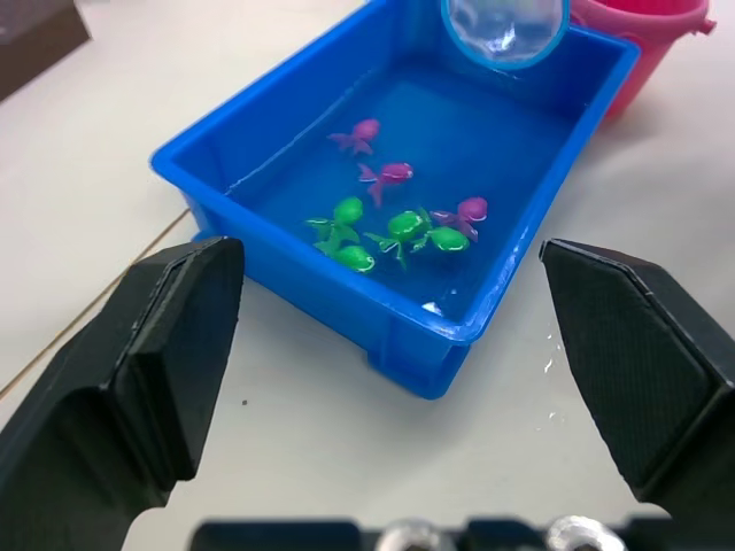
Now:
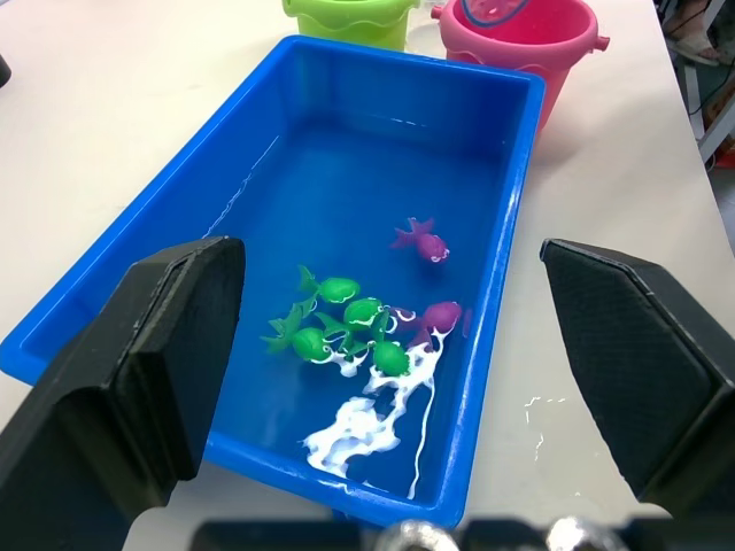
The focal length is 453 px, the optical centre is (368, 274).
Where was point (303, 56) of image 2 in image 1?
[415, 1]
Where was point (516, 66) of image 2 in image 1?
[615, 33]
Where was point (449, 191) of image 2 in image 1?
[525, 142]
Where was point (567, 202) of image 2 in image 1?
[636, 174]
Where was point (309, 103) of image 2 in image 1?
[412, 44]
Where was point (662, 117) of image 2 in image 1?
out of view
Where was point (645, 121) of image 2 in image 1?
out of view
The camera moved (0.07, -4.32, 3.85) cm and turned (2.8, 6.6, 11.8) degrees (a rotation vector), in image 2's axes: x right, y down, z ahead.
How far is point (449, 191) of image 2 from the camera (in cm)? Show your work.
Match in image 1: (525, 142)
Lens distortion: small
Without the rotation = (525, 142) rotated by (-2.8, -6.6, -11.8) degrees = (441, 146)
Disparity in y = 146 - 191 = -45 px
Pixels from centre = 146 - 274 = -128 px
Depth = (focal length * move down - pixels from centre * move ahead) / disparity = (453 * (-4.32) - (-128) * 3.85) / (-45) = (-1956.96 - (-492.8)) / (-45) = -1464.16 / (-45) = 32.5 cm
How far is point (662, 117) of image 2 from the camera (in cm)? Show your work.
Match in image 1: out of view, so can't triangulate
Depth by eye ~ 40.2 cm
